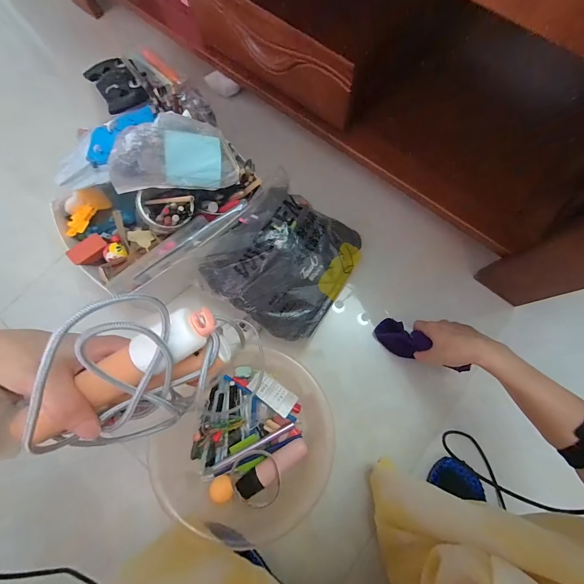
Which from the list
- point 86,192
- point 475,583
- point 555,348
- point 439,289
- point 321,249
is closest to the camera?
point 475,583

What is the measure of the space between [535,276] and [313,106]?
530 millimetres

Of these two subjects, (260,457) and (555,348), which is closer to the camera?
(260,457)

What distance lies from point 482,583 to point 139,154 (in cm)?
56.7

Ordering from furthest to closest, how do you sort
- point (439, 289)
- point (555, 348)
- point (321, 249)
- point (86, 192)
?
point (555, 348), point (439, 289), point (86, 192), point (321, 249)

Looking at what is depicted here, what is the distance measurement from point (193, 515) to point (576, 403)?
56.9 cm

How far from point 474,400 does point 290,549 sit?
1.354 feet

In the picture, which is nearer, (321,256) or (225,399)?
(321,256)

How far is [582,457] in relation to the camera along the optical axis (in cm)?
32.1

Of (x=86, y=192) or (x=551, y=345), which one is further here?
(x=551, y=345)

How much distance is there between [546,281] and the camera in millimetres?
510

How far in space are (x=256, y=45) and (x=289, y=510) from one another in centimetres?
85.0

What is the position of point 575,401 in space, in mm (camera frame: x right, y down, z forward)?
(328, 126, 337)

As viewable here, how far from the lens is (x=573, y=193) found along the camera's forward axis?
1.294ft

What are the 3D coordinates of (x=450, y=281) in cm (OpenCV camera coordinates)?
(33.9, -2.3, 62.4)

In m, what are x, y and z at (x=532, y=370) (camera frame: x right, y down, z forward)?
(0.300, 0.097, 0.364)

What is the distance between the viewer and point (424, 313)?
25.56 inches

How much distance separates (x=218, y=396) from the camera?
1.849ft

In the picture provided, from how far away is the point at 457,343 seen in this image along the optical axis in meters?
0.418

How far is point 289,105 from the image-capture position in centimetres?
62.5

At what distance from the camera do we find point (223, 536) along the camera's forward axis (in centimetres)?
49.8

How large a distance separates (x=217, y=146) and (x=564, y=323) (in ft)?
2.964

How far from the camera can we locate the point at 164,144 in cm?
42.0
